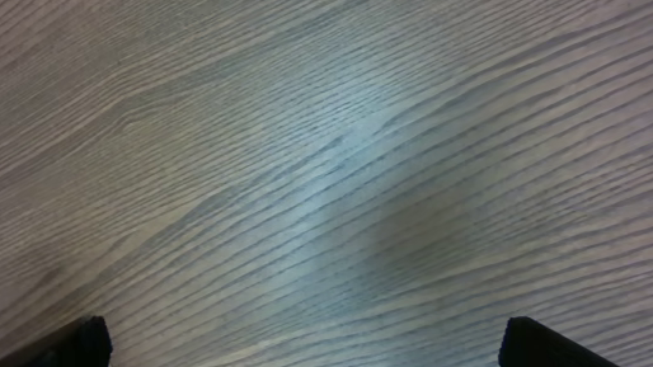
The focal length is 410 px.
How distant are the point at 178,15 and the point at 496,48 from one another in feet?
0.78

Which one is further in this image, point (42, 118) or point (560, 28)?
point (42, 118)

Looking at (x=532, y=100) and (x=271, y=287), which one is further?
(x=271, y=287)

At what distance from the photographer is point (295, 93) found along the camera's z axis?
30.8cm

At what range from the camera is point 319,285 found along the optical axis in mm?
309

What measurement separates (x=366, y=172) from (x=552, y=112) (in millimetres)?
130

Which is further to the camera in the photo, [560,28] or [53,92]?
[53,92]

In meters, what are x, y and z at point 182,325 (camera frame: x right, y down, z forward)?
(-0.116, 0.115, 0.323)

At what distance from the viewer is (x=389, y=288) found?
303mm

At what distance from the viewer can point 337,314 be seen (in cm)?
30.8

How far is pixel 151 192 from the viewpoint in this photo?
12.72 inches

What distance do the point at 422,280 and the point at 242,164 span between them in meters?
0.16

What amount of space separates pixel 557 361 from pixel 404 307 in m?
0.23

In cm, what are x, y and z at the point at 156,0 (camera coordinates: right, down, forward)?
(-13.5, -14.5, 31.9)

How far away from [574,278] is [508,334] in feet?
0.77

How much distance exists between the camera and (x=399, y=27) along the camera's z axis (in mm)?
298

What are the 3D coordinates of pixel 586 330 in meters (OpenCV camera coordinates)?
(0.176, 0.100, 0.288)

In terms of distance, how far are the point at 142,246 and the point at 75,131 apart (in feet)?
0.37

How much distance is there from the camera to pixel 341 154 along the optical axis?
1.000ft

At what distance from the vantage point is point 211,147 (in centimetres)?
31.6

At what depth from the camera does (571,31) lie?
0.28 meters
